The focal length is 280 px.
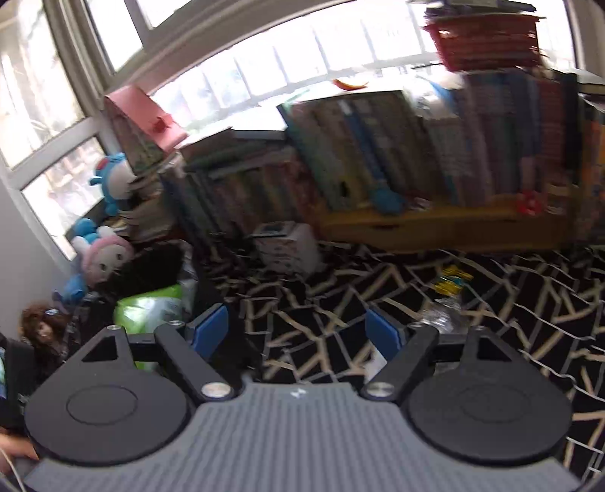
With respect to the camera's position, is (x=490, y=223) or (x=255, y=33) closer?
(x=490, y=223)

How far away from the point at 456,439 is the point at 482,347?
48mm

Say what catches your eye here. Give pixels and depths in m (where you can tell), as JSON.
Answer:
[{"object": "patterned cloth", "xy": [511, 303], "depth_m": 0.349}, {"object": "crushed plastic bottle", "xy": [442, 312]}]

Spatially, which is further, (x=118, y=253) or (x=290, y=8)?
(x=118, y=253)

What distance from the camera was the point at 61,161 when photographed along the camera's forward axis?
0.681 metres

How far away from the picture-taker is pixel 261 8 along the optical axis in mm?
446

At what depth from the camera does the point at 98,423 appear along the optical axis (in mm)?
36

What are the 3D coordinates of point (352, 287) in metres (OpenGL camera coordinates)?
(0.099, -0.085, -0.513)

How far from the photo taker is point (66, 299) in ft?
2.026

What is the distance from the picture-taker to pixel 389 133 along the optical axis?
460 mm

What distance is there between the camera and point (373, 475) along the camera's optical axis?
0.033m

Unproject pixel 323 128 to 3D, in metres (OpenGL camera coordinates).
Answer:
(0.046, 0.209, -0.493)

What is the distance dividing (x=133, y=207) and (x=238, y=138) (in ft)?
1.237

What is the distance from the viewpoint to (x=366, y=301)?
1.570 feet

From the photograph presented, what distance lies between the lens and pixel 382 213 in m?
0.516

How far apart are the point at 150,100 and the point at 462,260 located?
82.9 centimetres

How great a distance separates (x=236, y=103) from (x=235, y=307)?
0.565 meters

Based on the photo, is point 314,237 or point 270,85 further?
point 270,85
